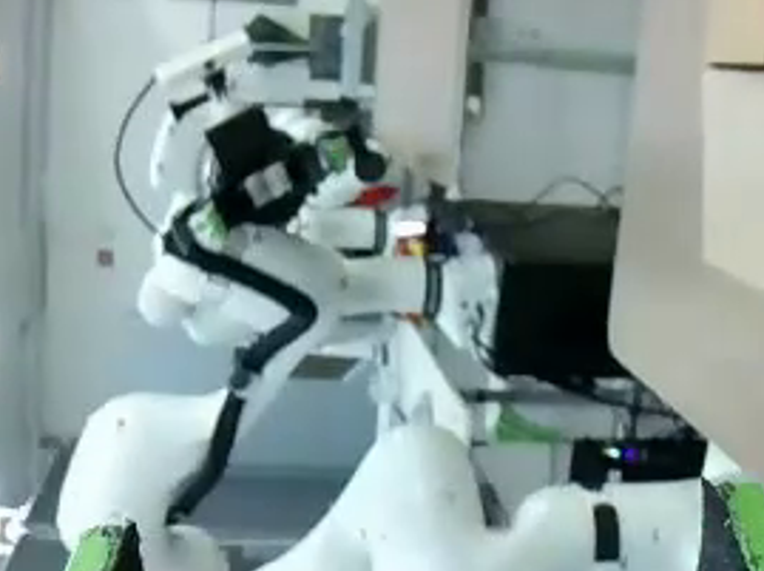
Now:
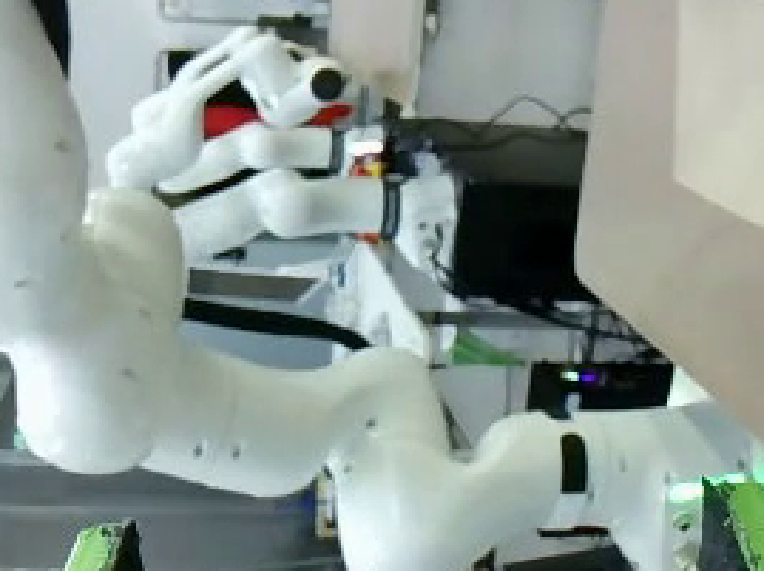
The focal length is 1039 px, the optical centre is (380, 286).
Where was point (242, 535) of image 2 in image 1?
out of view
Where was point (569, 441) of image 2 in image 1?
[602, 511]
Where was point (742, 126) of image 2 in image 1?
out of view
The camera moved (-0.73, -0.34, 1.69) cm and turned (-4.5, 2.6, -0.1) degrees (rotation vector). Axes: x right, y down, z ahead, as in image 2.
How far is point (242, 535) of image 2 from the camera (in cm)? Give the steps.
Match in image 1: out of view, so can't triangulate
Estimated depth: about 442.2 cm
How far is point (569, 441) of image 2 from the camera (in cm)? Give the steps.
Match in image 1: (602, 511)
Lens distortion: too large to triangulate
Estimated depth: about 90.3 cm
